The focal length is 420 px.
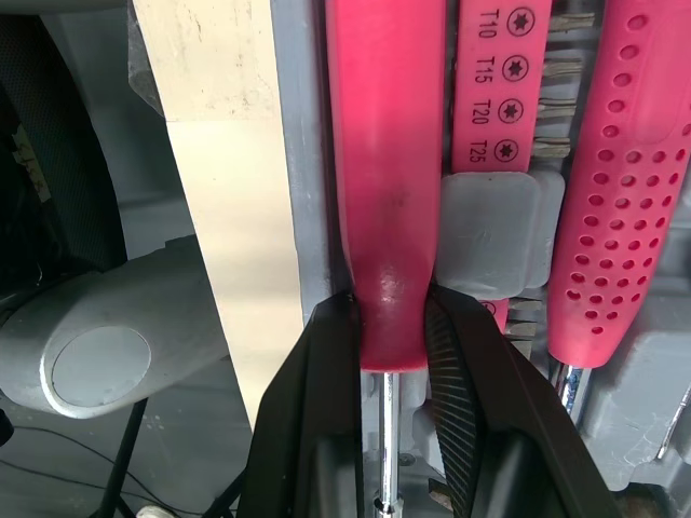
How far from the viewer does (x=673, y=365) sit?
108 mm

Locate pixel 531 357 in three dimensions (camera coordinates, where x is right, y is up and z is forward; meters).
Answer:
(0.052, -0.028, 0.122)

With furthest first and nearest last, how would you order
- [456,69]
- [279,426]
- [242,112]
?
[242,112] → [456,69] → [279,426]

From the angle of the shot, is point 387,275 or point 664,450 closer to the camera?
point 387,275

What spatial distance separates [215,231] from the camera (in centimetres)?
12.6

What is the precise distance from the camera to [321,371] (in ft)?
0.223

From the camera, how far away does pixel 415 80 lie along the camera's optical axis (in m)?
0.074

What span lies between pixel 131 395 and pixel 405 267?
0.760ft

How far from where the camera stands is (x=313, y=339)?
75mm

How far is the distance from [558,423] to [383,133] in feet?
0.179

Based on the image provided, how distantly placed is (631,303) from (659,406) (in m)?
0.037

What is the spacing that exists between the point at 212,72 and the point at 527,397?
0.099 meters

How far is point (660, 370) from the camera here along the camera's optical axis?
0.357 feet

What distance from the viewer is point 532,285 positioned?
10.2 centimetres

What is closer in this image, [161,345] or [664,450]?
[664,450]

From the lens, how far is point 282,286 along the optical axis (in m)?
0.132

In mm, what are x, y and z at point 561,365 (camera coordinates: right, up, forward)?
(57, -29, 115)
